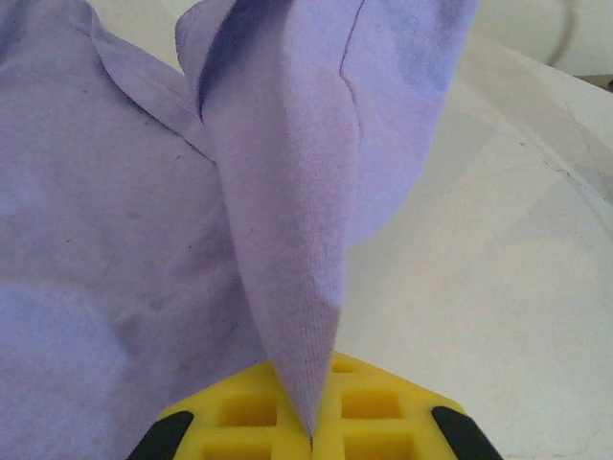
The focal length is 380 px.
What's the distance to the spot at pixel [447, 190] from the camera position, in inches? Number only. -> 10.0
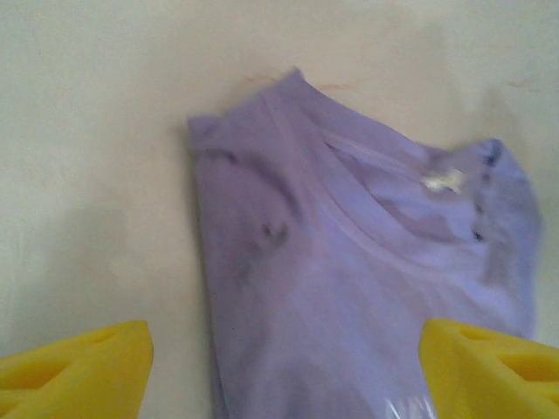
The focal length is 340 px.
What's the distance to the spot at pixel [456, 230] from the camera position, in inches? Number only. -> 8.4
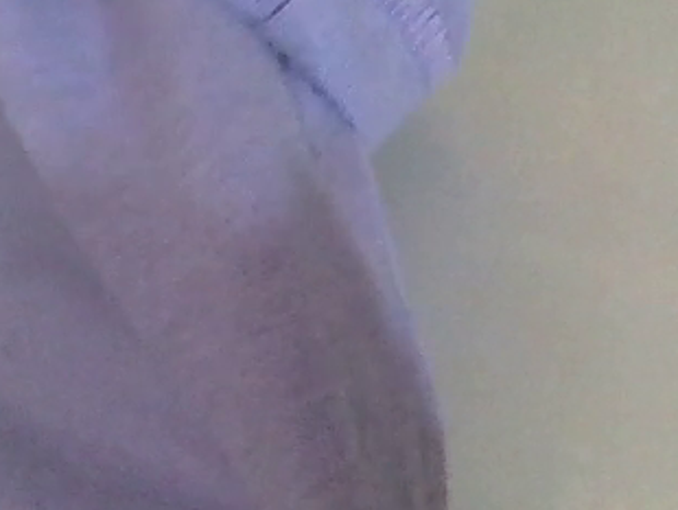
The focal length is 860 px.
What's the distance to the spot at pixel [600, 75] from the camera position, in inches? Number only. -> 6.8
